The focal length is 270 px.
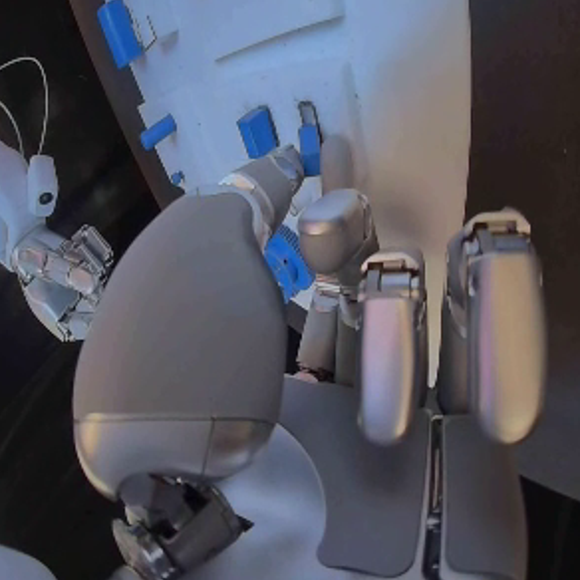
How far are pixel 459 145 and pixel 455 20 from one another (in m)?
0.042

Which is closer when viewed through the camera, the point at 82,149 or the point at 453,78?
the point at 453,78

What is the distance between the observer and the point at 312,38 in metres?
0.103

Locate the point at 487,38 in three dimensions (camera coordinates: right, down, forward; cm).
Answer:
(6.9, -6.5, 6.0)

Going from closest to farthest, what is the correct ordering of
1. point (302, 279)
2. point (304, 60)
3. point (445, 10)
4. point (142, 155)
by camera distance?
1. point (445, 10)
2. point (304, 60)
3. point (302, 279)
4. point (142, 155)

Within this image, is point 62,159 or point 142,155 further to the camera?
point 62,159

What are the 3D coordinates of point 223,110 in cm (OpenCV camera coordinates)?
(-5.1, -10.7, 18.1)

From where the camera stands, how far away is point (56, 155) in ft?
2.374

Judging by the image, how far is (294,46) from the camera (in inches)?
4.42

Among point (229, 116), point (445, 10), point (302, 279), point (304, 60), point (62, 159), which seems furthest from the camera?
point (62, 159)

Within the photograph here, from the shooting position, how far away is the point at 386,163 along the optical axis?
4.90 inches

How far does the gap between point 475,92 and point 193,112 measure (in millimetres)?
225

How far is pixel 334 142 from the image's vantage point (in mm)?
124

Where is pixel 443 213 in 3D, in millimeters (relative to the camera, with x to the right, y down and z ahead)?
(77, -28, 120)

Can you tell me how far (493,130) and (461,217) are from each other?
0.040 m

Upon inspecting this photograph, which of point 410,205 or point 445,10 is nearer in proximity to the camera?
point 445,10

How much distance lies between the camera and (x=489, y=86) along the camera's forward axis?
7.0cm

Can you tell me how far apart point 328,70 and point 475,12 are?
0.067 meters

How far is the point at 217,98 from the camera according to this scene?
17.7cm

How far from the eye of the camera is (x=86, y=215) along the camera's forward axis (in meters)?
0.899

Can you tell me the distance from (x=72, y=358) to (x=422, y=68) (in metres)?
1.159

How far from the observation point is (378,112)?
0.355 feet
